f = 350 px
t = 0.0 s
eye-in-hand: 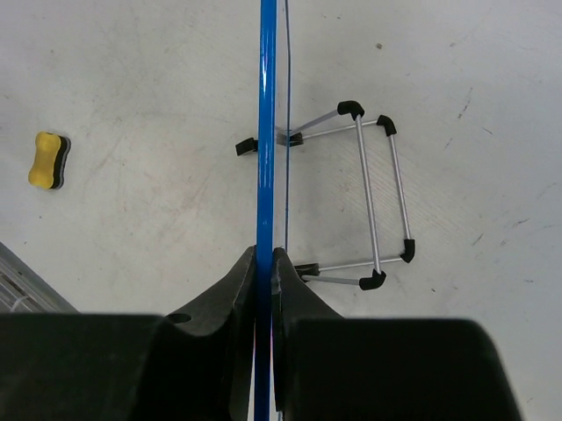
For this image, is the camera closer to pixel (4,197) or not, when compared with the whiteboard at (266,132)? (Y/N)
N
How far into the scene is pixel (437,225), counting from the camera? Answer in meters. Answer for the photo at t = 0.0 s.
0.364 meters
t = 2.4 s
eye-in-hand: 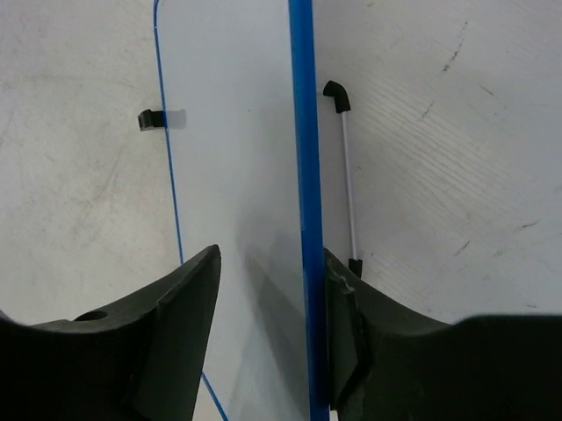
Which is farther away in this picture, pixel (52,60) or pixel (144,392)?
pixel (52,60)
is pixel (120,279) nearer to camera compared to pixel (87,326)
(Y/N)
N
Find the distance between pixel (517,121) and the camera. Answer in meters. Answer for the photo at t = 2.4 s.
0.232 meters
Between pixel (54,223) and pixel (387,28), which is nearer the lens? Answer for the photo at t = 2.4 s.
pixel (387,28)
